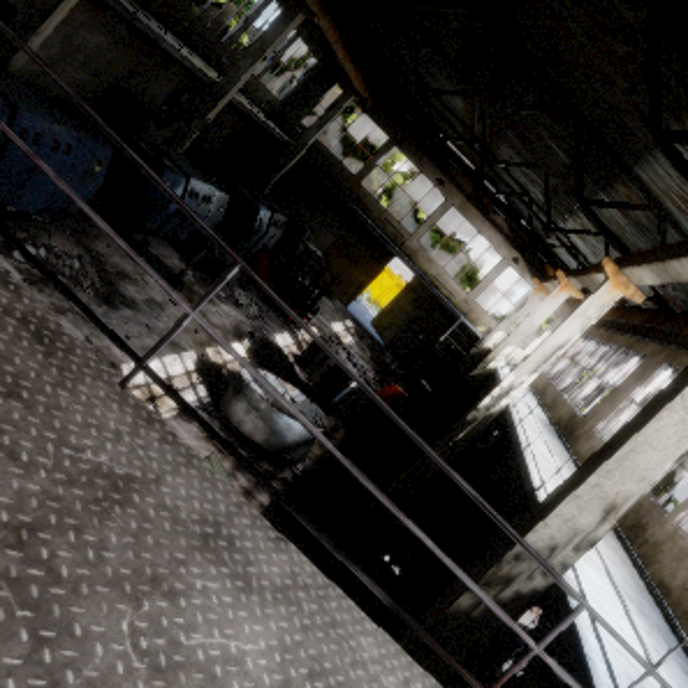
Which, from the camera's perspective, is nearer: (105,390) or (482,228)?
(105,390)

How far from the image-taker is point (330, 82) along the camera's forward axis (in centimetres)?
3843

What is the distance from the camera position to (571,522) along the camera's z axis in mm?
5950

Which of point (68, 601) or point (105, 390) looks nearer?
point (68, 601)

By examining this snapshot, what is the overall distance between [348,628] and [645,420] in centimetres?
409

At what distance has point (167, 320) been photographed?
57.0ft

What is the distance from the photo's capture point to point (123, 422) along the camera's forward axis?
276cm

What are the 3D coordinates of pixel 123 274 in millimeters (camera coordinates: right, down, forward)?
(-4697, -1437, 17674)

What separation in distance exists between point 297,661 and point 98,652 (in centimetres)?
73

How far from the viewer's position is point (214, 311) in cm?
2066

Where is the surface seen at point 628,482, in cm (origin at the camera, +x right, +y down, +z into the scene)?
(240, 117, 584)

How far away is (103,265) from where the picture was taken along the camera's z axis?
17.2m

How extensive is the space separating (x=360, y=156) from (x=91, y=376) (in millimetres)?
39900

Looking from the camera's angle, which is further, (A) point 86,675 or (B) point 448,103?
(B) point 448,103

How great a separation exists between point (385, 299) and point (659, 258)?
4081 cm

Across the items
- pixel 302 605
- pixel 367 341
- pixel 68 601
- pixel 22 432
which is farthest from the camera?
pixel 367 341

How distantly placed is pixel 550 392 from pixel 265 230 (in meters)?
13.0

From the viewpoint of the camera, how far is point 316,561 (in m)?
11.6

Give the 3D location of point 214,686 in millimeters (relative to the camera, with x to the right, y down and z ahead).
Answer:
(-328, 901, 1942)

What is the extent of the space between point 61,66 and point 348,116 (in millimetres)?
27532

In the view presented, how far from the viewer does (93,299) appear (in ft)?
50.0

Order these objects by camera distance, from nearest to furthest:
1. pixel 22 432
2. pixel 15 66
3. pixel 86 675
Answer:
pixel 86 675, pixel 22 432, pixel 15 66

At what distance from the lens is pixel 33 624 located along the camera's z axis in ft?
5.62
